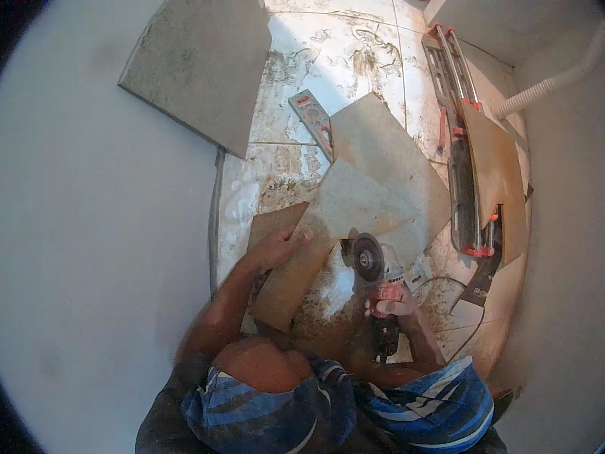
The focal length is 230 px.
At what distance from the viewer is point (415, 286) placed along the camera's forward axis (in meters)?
0.533

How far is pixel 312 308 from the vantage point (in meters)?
0.563

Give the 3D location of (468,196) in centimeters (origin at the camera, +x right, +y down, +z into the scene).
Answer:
(47.6, -9.1, 54.4)

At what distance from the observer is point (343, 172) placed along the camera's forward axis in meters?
0.496

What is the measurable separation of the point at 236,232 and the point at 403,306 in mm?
415

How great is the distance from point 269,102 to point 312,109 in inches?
4.74

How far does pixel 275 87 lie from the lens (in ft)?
1.764

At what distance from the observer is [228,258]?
566 millimetres

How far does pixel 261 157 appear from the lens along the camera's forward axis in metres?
0.548

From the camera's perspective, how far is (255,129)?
547mm

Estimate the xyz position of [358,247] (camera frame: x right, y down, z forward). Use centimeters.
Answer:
(10.4, 3.8, 42.8)

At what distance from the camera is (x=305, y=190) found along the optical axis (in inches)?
21.61

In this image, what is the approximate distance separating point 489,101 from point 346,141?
0.603 m

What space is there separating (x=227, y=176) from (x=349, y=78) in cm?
41.8

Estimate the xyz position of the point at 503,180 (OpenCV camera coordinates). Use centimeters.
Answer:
(53.5, -12.9, 44.2)

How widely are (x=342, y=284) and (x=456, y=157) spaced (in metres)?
0.478

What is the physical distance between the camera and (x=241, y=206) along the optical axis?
0.551m

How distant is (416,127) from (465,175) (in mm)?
205
